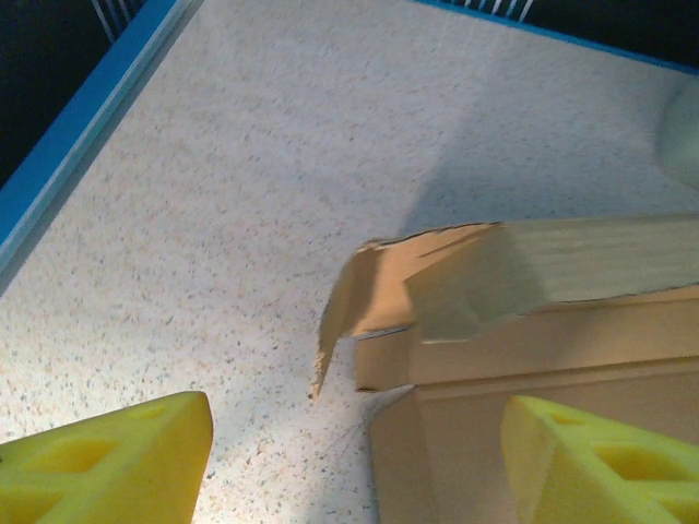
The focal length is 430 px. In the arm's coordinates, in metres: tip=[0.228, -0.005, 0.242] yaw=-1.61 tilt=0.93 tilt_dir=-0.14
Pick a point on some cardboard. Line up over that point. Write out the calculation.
Cardboard: pixel (573, 313)
Where the gripper would land: (314, 452)
Offset right in the image ≈ 0.206 m
Offset up in the image ≈ 0.105 m
Image right, in the arm's axes = (cos(yaw), sin(yaw)) = (cos(-1.61), sin(-1.61)) = (-0.039, -0.999)
Image up, in the arm's axes = (-sin(yaw), cos(yaw)) = (0.999, -0.039)
Move = offset right * image right + offset up * image up = 0.206 * (-0.039, -0.999) + 0.105 * (0.999, -0.039) = (0.097, -0.210) m
New position = tip + move = (0.228, -0.005) + (0.097, -0.210) = (0.325, -0.215) m
Length of the move = sqrt(0.097^2 + (-0.210)^2) = 0.231 m
Already lined up (within 0.02 m)? 0.231 >= 0.02, so no
